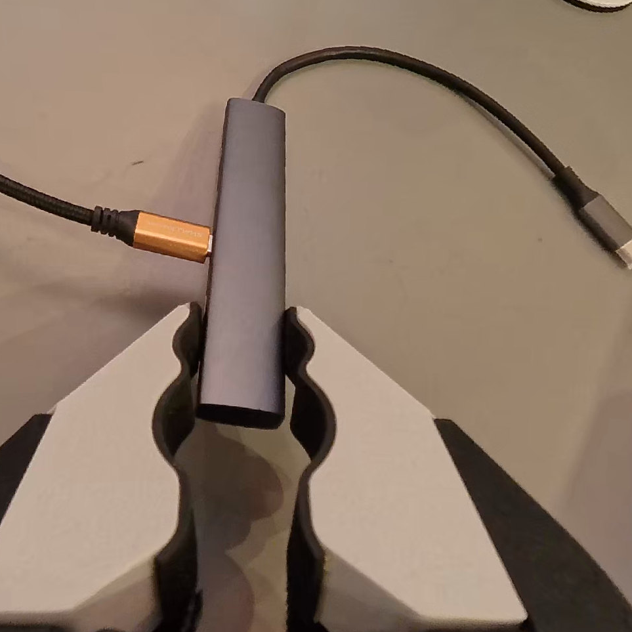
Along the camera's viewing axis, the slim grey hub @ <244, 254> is 5.8 inches out.
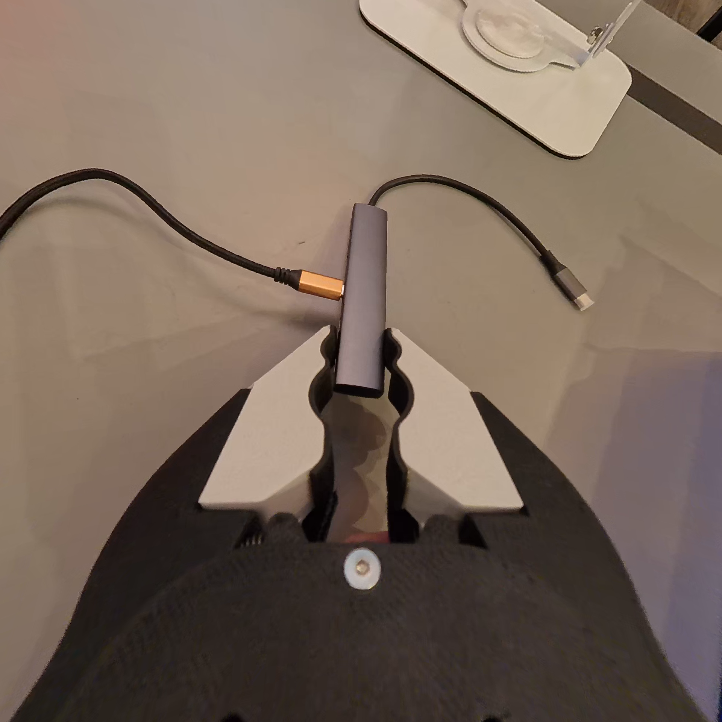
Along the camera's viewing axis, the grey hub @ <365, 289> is 5.9 inches out.
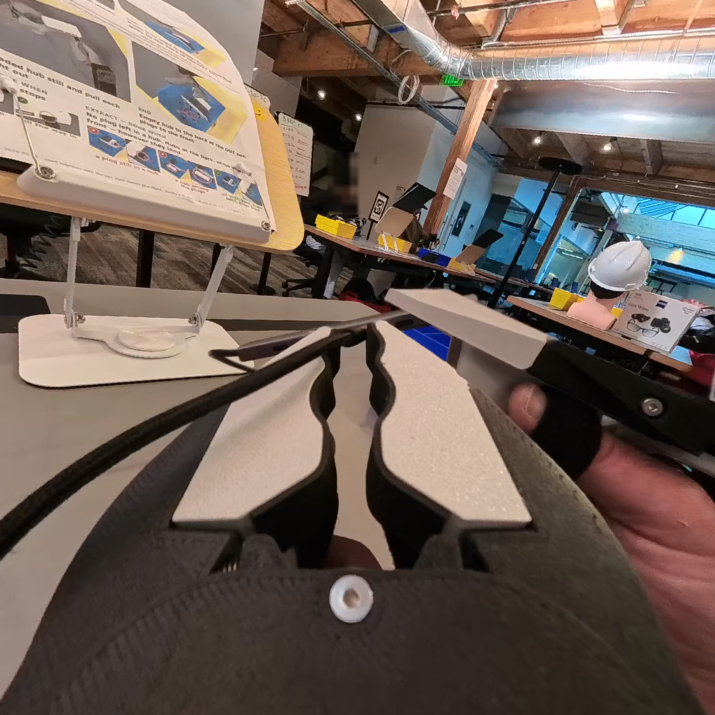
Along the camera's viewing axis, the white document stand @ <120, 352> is 15.1 inches out.
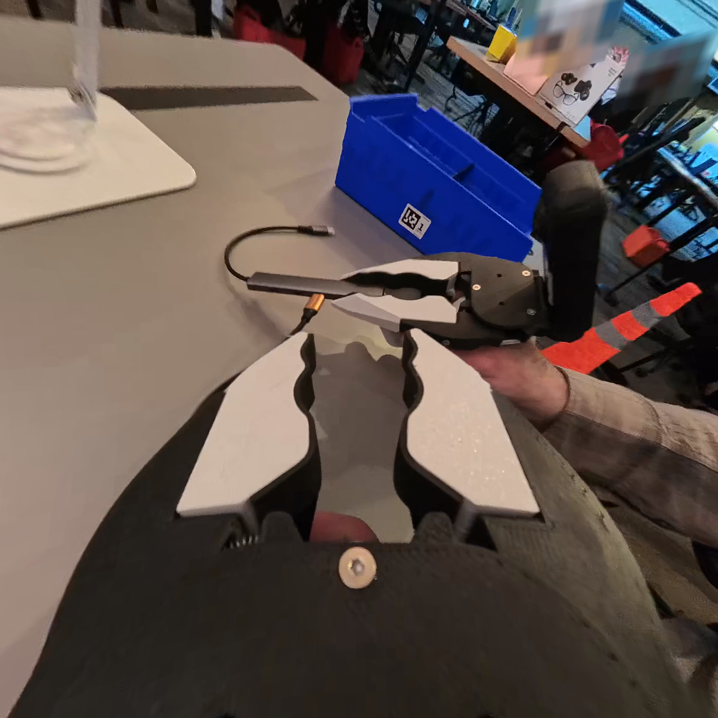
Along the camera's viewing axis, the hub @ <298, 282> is 10.0 inches out.
